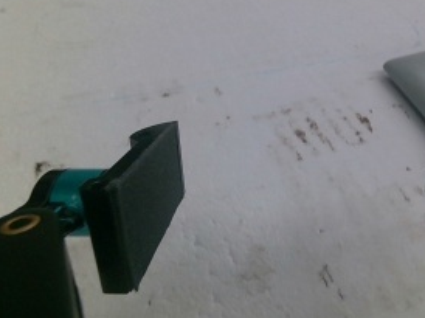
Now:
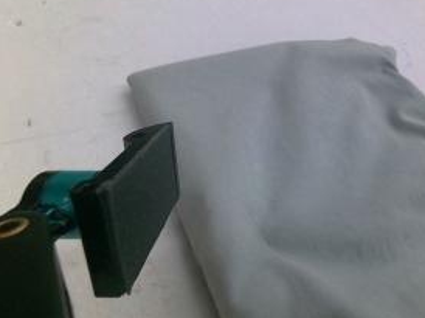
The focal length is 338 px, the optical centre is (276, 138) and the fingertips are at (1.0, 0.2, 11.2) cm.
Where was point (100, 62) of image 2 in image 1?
[71, 46]
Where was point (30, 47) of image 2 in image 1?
[6, 32]
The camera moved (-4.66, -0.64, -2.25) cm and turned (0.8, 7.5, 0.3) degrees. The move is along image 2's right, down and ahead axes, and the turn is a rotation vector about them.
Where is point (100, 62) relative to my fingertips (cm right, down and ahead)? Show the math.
Same point in image 1: (71, 46)
Lens distortion: small
Corrected for the turn = (71, 46) rotated by (-0.8, -7.5, -0.3) degrees = (5, 44)
Shift in x = 5 − 100 = -95 px
Pixels from centre = 5 − 276 = -271 px
Depth = (focal length × move right − pixels from centre × move ahead) ÷ shift = (338 × (-4.66) − (-271) × (-2.25)) ÷ (-95) = (-1575.08 − 609.75) ÷ (-95) = -2184.83 ÷ (-95) = 23.0 cm
Right of the camera ≈ -12.1 cm
Down from the camera ≈ -5.2 cm
Offset = (right, down, depth) − fingertips = (-12.1, -5.2, 23.0) − (1.0, 0.2, 11.2) = (-13.1, -5.4, 11.8) cm
Is that point where the fingertips would close? no
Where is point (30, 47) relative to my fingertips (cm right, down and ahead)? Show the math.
Same point in image 1: (6, 32)
Lens distortion: small
Corrected for the turn = (6, 32) rotated by (-0.8, -7.5, -0.3) degrees = (-75, 26)
Shift in x = -75 − 30 = -105 px
Pixels from centre = -75 − 276 = -351 px
Depth = (focal length × move right − pixels from centre × move ahead) ÷ shift = (338 × (-4.66) − (-351) × (-2.25)) ÷ (-105) = (-1575.08 − 789.75) ÷ (-105) = -2364.83 ÷ (-105) = 22.5 cm
Right of the camera ≈ -16.6 cm
Down from the camera ≈ -6.1 cm
Offset = (right, down, depth) − fingertips = (-16.6, -6.1, 22.5) − (1.0, 0.2, 11.2) = (-17.6, -6.3, 11.3) cm
Is that point where the fingertips would close? no
